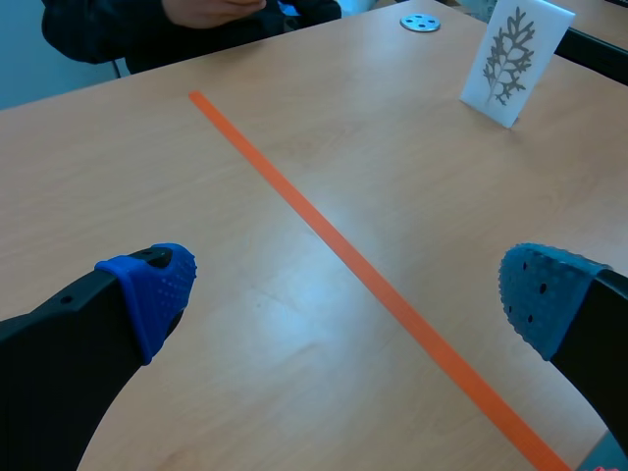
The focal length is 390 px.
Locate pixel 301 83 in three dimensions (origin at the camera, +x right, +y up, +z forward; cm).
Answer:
(-2.2, 22.6, 54.5)

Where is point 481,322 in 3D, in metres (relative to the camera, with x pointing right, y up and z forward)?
(0.142, -0.069, 0.334)

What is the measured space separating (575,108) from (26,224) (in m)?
0.695

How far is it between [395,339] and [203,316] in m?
0.164

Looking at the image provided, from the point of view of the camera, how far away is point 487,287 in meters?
0.355

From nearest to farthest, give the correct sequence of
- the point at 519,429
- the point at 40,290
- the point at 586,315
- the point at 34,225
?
the point at 586,315
the point at 519,429
the point at 40,290
the point at 34,225

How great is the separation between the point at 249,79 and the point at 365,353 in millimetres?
422

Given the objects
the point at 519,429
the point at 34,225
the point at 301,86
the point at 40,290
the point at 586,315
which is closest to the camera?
the point at 586,315

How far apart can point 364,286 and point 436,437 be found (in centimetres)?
13.3

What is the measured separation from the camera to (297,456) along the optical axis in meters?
0.267

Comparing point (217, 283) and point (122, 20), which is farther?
point (122, 20)

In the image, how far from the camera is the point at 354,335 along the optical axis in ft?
1.059

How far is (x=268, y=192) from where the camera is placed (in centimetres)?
41.7

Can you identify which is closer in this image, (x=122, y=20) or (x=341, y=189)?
(x=341, y=189)

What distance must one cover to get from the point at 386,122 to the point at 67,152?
38.9 cm

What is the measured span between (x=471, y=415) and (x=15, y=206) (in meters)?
0.473

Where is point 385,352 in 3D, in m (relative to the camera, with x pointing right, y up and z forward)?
(0.055, -0.089, 0.314)

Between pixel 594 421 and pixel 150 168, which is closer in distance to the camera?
pixel 594 421

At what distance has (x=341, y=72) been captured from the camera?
56.8 cm

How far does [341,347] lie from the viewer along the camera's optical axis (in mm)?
316

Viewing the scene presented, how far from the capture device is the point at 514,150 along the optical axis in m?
0.475

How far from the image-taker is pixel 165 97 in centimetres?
51.8

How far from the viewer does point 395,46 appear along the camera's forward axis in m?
0.621
